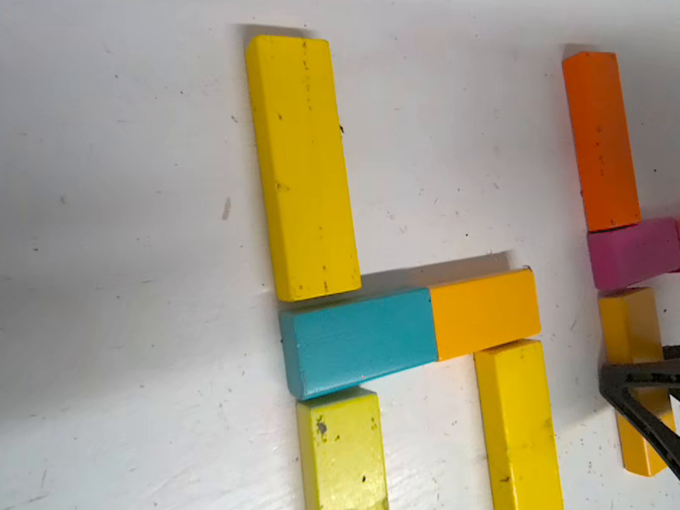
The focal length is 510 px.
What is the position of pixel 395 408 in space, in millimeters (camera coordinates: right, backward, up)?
(24, -214, -60)

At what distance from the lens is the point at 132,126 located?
0.178 m

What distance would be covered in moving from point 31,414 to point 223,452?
60 mm

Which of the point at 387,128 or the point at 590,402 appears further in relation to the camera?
the point at 590,402

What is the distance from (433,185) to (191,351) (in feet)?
0.402

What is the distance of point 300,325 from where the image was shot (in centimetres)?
18.4

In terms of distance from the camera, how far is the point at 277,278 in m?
0.191

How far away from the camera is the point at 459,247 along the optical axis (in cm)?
23.5

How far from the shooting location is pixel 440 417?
224 mm

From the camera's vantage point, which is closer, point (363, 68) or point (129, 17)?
point (129, 17)

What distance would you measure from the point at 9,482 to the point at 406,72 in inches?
7.92

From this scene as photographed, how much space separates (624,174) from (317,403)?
0.202 meters

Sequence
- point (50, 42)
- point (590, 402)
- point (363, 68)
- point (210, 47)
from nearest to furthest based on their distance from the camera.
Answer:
point (50, 42) < point (210, 47) < point (363, 68) < point (590, 402)

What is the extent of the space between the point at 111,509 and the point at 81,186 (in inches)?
3.80

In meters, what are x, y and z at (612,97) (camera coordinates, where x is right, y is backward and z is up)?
(0.147, -0.270, 0.079)

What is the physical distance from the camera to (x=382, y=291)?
0.708 feet

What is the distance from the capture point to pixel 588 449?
264mm

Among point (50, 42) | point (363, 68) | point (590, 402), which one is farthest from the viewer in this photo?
point (590, 402)

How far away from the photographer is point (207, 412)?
18.2 centimetres

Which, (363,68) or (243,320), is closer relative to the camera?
(243,320)

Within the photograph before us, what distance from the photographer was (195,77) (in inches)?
7.41

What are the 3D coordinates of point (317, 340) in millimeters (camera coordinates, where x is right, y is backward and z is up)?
(-8, -186, -29)

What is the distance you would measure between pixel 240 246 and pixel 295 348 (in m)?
0.040
